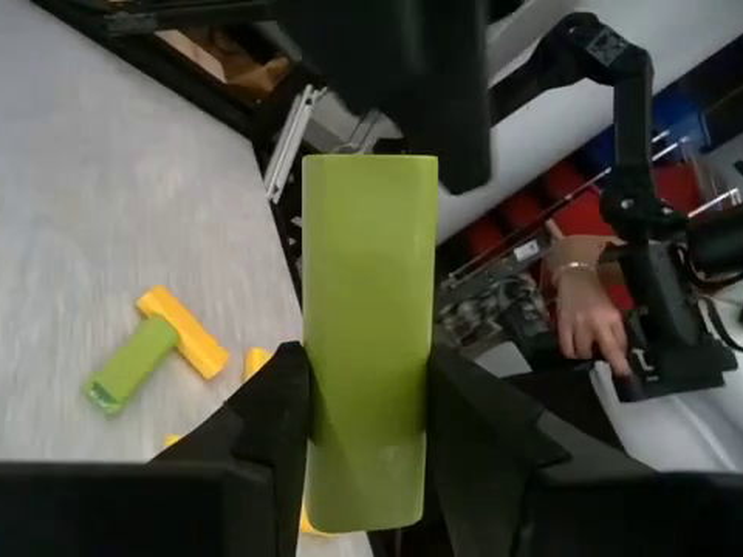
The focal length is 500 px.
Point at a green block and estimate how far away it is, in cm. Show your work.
Pixel: (369, 194)
Edge pixels: (369, 157), (369, 528)
Apparent size = 528 - 157 = 371 px
True size ≈ 7.3 cm
Distance = focal length × true size / apparent size = 500 × 7.3 / 371 = 9.8 cm
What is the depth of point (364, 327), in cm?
9.6
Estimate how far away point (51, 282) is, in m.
0.316
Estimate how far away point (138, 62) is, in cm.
55.3
